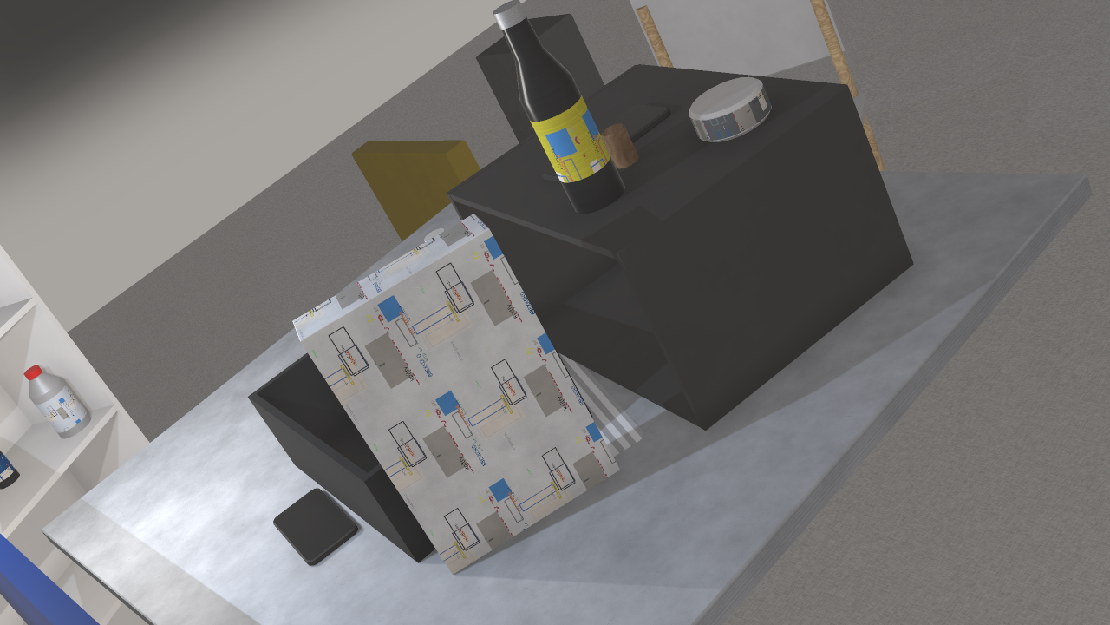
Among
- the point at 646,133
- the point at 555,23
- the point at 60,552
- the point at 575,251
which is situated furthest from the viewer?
the point at 555,23

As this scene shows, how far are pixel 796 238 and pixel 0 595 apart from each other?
176.8 centimetres

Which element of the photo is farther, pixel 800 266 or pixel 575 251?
pixel 575 251

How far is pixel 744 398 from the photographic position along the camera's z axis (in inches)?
52.95

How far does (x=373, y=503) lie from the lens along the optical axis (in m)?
1.349

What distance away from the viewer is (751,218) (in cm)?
129.6

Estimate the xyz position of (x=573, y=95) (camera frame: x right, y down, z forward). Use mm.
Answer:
(19, -223, 1292)

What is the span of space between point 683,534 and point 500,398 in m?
0.226

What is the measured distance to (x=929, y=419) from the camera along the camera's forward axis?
8.370ft

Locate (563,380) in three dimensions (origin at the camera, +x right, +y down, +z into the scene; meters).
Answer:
(0.008, 0.069, 1.282)

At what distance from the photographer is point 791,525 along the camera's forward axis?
3.830ft

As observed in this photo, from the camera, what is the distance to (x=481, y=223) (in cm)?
122.2

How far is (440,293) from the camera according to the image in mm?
1209

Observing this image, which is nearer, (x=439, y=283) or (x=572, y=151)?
(x=439, y=283)

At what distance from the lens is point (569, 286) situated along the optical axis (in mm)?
1702

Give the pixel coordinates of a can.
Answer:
[729,109]

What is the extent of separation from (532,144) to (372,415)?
513mm

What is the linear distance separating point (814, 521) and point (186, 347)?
3.054 meters

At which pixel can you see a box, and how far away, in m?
[458,392], 1.249 m
